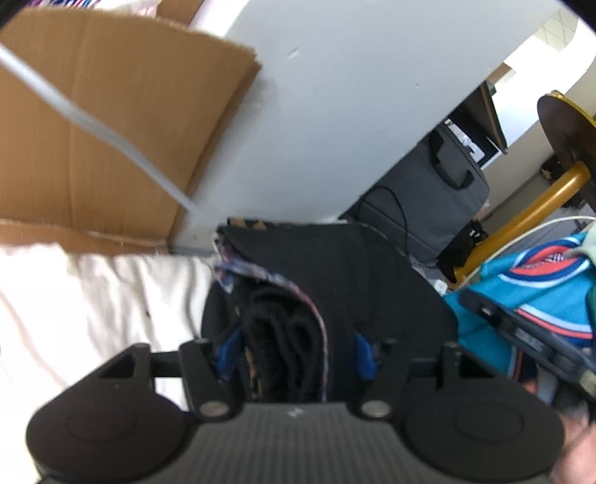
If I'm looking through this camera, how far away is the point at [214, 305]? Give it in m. The point at [214, 305] sits about 0.211m away.
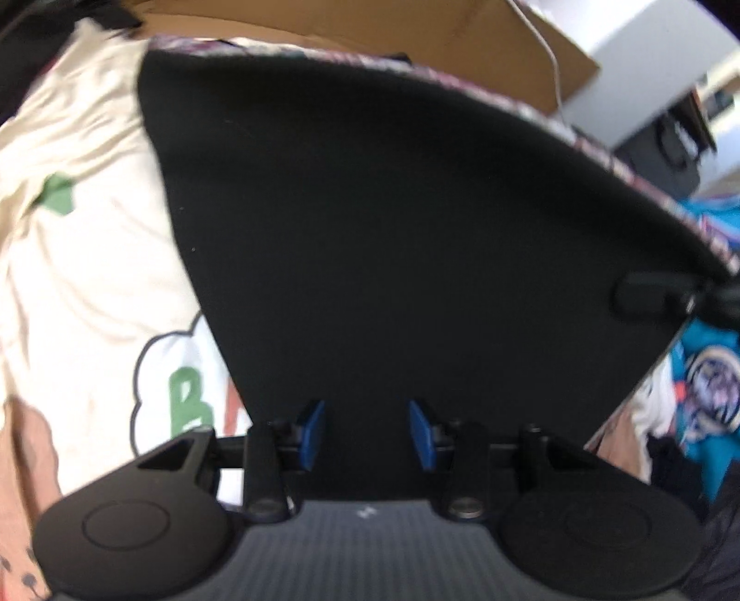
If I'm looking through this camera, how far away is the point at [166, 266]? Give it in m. The point at [166, 266] sits about 0.203m away.
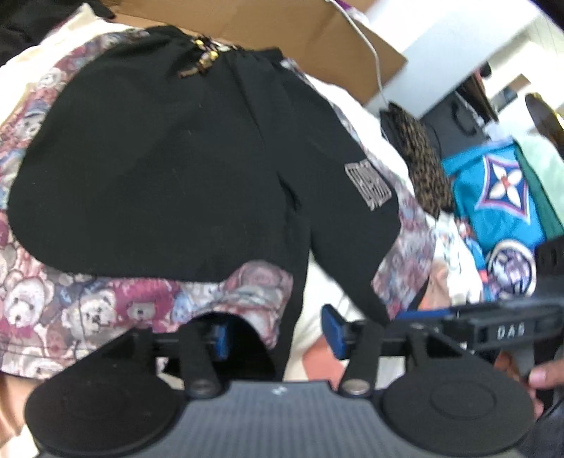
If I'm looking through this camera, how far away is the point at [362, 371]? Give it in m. The point at [362, 371] sits about 0.065m away.
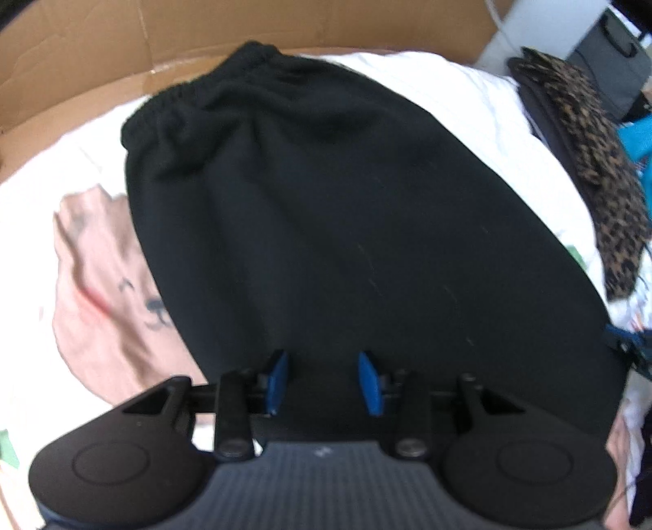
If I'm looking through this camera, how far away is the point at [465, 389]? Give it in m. The point at [465, 389] sits about 0.085m away.
